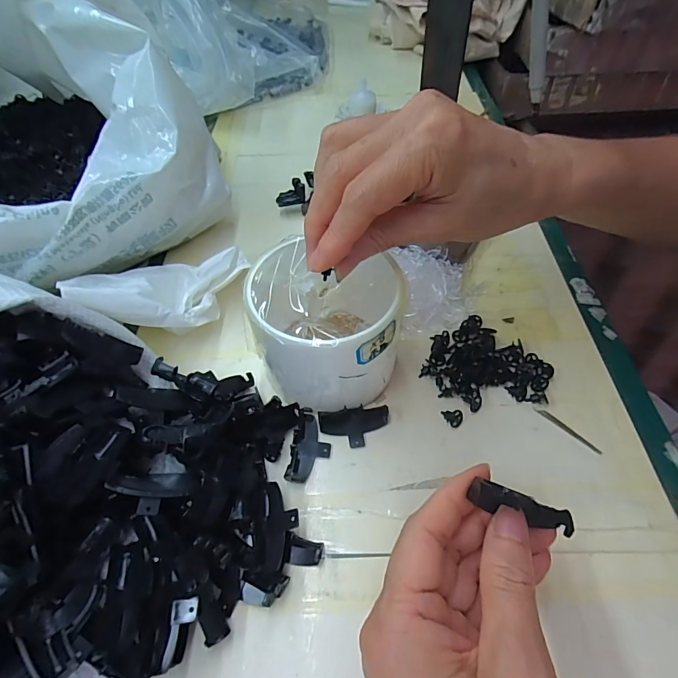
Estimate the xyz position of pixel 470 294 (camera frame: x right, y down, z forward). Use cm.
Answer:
(9.9, -3.3, 30.7)

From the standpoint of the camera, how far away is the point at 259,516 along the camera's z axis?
0.203m

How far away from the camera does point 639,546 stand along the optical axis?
0.664 feet

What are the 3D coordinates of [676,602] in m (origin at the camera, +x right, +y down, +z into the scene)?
(0.155, 0.121, 0.188)

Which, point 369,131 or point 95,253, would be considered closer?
point 369,131

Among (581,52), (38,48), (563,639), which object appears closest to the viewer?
(563,639)

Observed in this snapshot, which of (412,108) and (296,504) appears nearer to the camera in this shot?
(412,108)

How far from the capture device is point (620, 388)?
258 mm

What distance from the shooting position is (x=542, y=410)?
0.247 metres

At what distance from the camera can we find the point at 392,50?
2.020 ft

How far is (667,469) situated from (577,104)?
0.520 meters

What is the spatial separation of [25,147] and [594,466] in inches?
19.99

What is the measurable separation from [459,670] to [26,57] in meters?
0.471

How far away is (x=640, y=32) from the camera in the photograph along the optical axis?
0.466 metres

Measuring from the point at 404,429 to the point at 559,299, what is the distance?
0.529ft

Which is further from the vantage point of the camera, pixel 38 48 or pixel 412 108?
pixel 38 48

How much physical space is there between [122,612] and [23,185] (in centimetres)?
36.1

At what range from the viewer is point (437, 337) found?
28.3cm

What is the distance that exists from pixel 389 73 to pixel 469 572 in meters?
0.613

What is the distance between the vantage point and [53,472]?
0.596 feet

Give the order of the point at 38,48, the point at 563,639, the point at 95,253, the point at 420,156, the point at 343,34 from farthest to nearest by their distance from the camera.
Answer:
the point at 343,34 → the point at 38,48 → the point at 95,253 → the point at 563,639 → the point at 420,156

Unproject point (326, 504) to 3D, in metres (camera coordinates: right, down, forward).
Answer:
(-0.007, 0.089, 0.219)

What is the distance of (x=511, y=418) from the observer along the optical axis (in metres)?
0.245
